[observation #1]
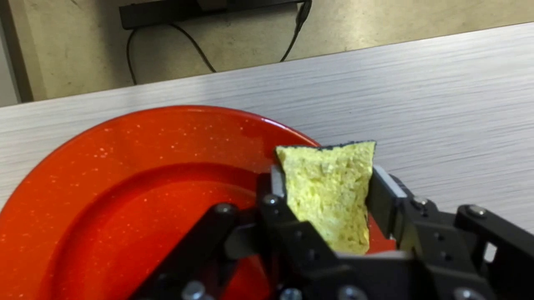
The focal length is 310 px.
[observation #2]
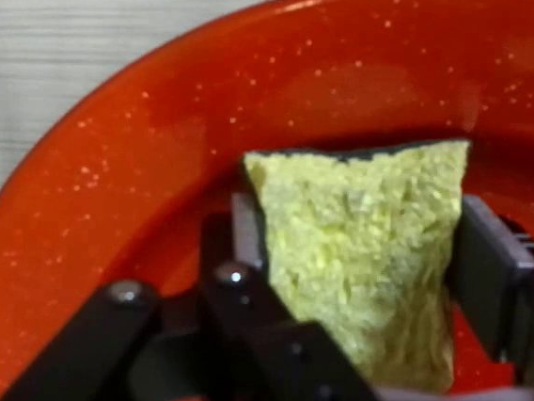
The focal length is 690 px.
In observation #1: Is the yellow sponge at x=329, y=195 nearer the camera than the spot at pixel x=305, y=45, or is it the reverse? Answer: the yellow sponge at x=329, y=195
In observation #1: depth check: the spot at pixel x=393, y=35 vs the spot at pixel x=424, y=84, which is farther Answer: the spot at pixel x=393, y=35
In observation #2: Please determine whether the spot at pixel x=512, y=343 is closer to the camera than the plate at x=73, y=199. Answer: yes
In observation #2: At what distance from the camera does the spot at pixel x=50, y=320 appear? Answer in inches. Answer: approximately 6.9in
